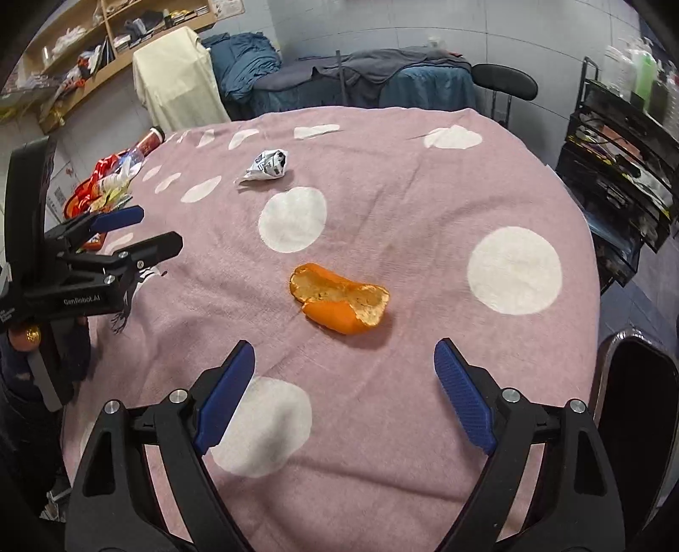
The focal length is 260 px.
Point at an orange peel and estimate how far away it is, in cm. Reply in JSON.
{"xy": [340, 299], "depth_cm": 18.0}
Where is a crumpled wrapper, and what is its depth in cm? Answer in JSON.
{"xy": [268, 166], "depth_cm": 24.5}
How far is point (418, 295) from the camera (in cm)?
16.9
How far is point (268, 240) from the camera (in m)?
0.232
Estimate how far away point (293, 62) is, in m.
1.699
